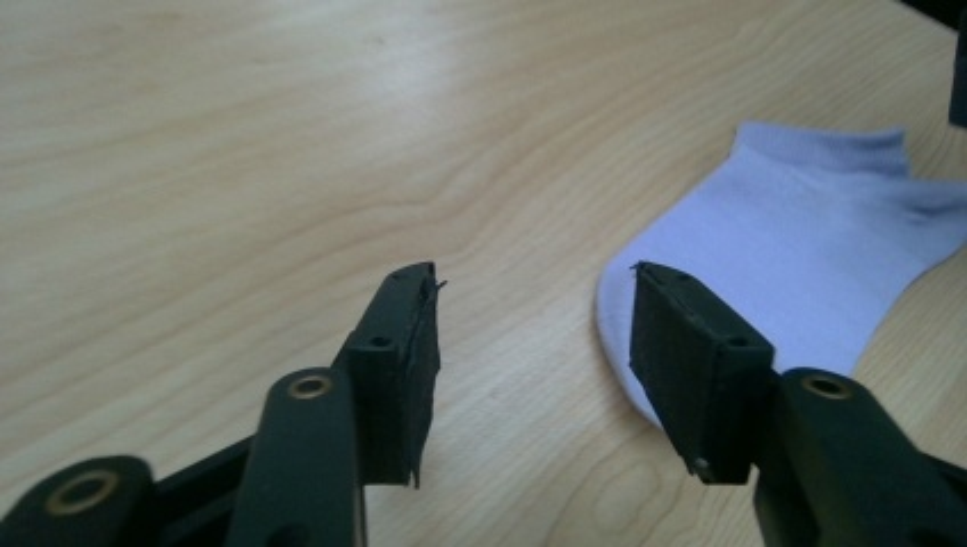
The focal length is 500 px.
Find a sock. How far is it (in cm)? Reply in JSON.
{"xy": [808, 231], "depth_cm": 19.7}
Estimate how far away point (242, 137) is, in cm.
19.6
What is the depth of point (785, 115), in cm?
24.0
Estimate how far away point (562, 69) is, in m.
0.241
